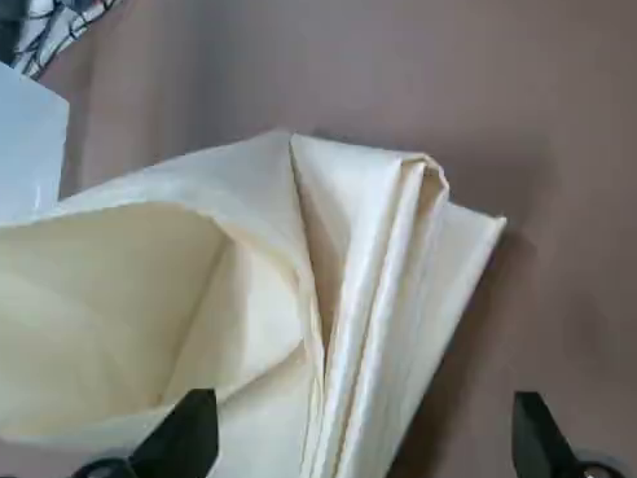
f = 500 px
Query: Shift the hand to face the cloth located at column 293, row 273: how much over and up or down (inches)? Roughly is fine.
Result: 2 inches to the left and 1 inch up
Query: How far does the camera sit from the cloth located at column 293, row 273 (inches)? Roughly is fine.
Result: ~10 inches
